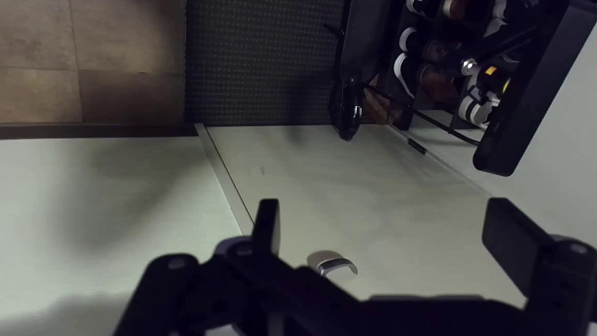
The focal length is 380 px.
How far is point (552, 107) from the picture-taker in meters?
1.263

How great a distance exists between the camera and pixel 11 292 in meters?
0.760

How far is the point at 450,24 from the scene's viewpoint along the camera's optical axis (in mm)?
1357

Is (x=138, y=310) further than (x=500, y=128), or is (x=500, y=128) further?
(x=500, y=128)

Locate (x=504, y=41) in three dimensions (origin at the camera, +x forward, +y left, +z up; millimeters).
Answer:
(448, -245, 151)

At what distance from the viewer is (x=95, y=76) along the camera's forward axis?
53.18 inches

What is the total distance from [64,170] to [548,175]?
5.088 feet

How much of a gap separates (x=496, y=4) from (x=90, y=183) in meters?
1.316

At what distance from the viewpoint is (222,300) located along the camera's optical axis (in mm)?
115

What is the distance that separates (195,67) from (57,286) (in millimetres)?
927

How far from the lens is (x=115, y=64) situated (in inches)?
53.41

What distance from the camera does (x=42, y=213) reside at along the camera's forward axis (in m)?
0.968

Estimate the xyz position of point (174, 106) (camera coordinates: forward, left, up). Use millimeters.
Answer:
(1510, 482, 238)

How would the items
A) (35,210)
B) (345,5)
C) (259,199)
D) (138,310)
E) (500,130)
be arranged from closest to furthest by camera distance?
(138,310)
(500,130)
(35,210)
(259,199)
(345,5)

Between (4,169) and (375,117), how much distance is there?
4.935ft

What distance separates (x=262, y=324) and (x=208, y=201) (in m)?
1.064

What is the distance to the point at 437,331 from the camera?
0.276 ft

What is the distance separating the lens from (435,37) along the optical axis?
137.9 cm

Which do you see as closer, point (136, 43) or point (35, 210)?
point (35, 210)

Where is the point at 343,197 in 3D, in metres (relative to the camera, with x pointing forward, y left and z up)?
(1.295, -0.153, -0.100)

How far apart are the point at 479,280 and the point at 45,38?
1498 mm

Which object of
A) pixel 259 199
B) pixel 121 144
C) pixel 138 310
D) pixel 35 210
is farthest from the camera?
pixel 121 144

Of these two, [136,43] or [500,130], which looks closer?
[500,130]
